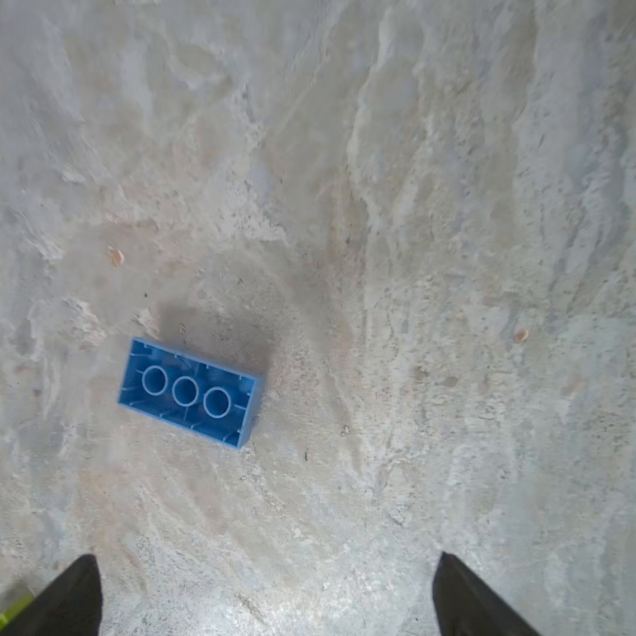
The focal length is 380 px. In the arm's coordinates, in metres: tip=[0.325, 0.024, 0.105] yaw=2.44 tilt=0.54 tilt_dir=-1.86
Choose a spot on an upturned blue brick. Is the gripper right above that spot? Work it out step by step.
Upturned blue brick: pixel (190, 393)
Where the gripper would land: (308, 472)
Error right in the picture: about -0.055 m
Error up in the picture: about 0.036 m
Picture right, in the arm's axes = (cos(yaw), sin(yaw)) = (cos(2.44), sin(2.44)) = (-0.764, 0.645)
Picture up, in the arm's axes = (-sin(yaw), cos(yaw)) = (-0.645, -0.764)
Move = error right * picture right + error up * picture up = -0.055 * (-0.764, 0.645) + 0.036 * (-0.645, -0.764) = (0.019, -0.063) m
Goal = tip + move = (0.325, 0.024) + (0.019, -0.063) = (0.344, -0.039) m
Length of the move = sqrt(0.019^2 + (-0.063)^2) = 0.066 m
Lined up (within 0.02 m)? 0.066 >= 0.02, so no
